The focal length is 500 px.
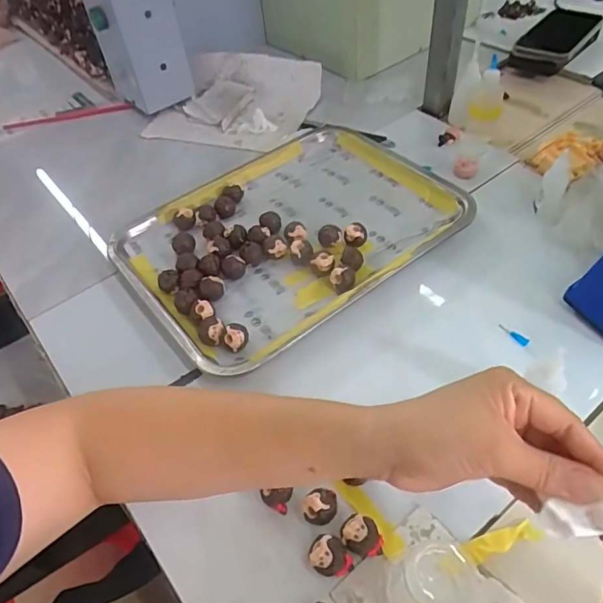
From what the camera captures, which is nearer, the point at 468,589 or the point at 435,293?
the point at 468,589

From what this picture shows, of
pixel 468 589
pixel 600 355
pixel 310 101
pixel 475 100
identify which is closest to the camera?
pixel 468 589

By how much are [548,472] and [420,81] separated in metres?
0.68

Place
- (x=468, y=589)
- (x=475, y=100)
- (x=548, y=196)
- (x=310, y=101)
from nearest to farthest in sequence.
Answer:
(x=468, y=589) < (x=548, y=196) < (x=475, y=100) < (x=310, y=101)

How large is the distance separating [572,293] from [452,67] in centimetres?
39.9

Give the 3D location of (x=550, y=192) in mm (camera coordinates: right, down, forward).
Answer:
(273, -120, 558)

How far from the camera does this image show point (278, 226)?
57.3 cm

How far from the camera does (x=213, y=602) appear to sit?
1.104 feet

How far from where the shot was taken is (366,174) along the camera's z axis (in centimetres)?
63.8

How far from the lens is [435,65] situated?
0.71 metres

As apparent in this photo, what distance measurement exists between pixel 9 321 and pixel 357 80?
674 millimetres

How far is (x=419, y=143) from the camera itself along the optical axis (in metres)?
0.68

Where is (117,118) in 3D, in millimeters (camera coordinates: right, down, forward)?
(-299, -297, 821)

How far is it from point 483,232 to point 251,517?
379 millimetres

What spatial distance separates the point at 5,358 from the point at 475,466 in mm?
792

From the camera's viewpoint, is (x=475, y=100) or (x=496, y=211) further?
(x=475, y=100)

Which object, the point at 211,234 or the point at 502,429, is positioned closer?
the point at 502,429

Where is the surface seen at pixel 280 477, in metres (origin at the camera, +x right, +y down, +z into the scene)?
(-0.013, 0.105, 0.296)

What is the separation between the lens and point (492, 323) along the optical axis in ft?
1.56

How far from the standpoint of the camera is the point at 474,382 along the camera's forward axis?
0.918ft

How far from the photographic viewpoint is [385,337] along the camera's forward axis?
0.46 m

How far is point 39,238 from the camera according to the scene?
2.111 ft

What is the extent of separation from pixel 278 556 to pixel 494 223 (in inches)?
16.41
